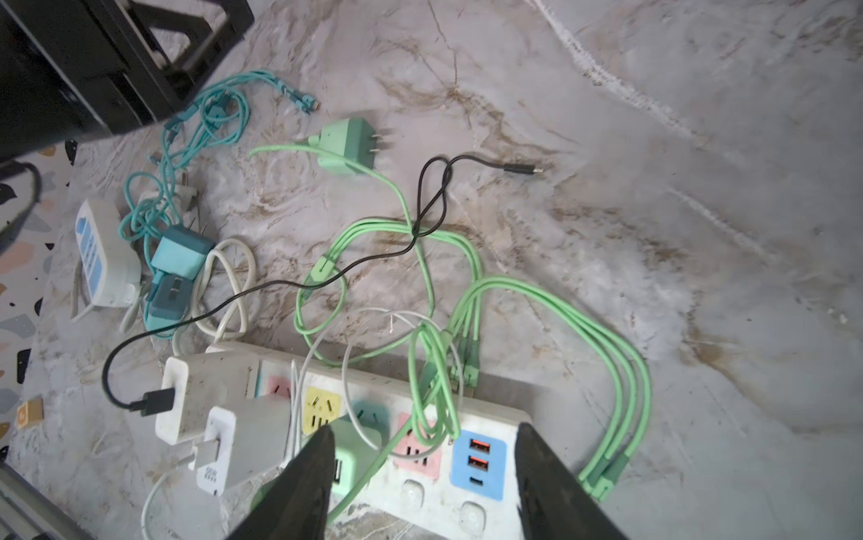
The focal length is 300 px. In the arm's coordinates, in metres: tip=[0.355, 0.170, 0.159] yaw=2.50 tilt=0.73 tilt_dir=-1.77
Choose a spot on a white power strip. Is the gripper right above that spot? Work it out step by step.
White power strip: pixel (453, 493)
Spot straight below the gripper: (495, 376)
Offset right in the image ≈ -0.025 m
Offset up in the image ≈ -0.066 m
Image right, in the arm's axes = (cos(yaw), sin(yaw)) = (cos(2.50), sin(2.50)) = (-0.801, 0.598)
Image up, in the arm's axes = (-sin(yaw), cos(yaw)) = (-0.598, -0.801)
Move = offset right * image right + offset up * image up = -0.025 * (-0.801, 0.598) + (-0.066) * (-0.598, -0.801) = (0.059, 0.038) m
Target = tip + move = (0.355, 0.170) + (0.059, 0.038) = (0.414, 0.208) m
Distance to move = sqrt(0.059^2 + 0.038^2) = 0.070 m
Lined up (within 0.02 m)? 0.070 >= 0.02, so no
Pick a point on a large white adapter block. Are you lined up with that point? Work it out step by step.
Large white adapter block: pixel (250, 424)
Spot straight below the gripper: (495, 376)
Offset right in the image ≈ -0.162 m
Offset up in the image ≈ -0.030 m
Image right, in the arm's axes = (cos(yaw), sin(yaw)) = (cos(2.50), sin(2.50)) = (-0.801, 0.598)
Image up, in the arm's axes = (-sin(yaw), cos(yaw)) = (-0.598, -0.801)
Move = offset right * image right + offset up * image up = -0.162 * (-0.801, 0.598) + (-0.030) * (-0.598, -0.801) = (0.148, -0.073) m
Target = tip + move = (0.355, 0.170) + (0.148, -0.073) = (0.503, 0.097) m
Distance to move = sqrt(0.148^2 + (-0.073)^2) = 0.165 m
Lined up (within 0.02 m)? 0.165 >= 0.02, so no
